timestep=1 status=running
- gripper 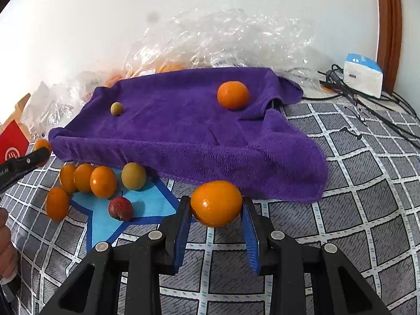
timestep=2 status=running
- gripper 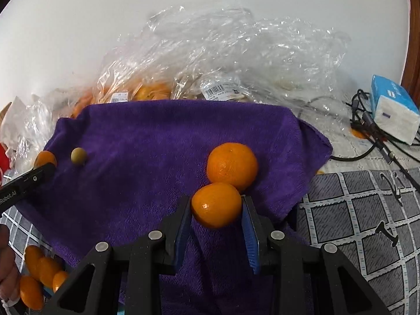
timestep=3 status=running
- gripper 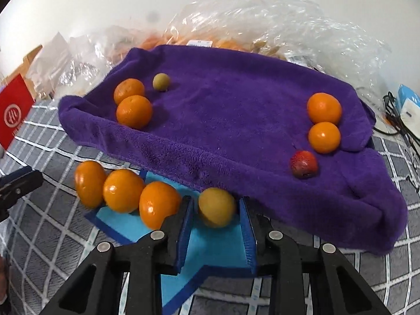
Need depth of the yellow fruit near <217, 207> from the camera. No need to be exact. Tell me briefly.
0.11 m from the camera.
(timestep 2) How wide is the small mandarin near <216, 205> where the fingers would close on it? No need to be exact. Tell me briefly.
0.03 m wide.
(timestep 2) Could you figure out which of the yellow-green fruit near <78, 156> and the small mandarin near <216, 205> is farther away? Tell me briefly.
The yellow-green fruit, by depth.
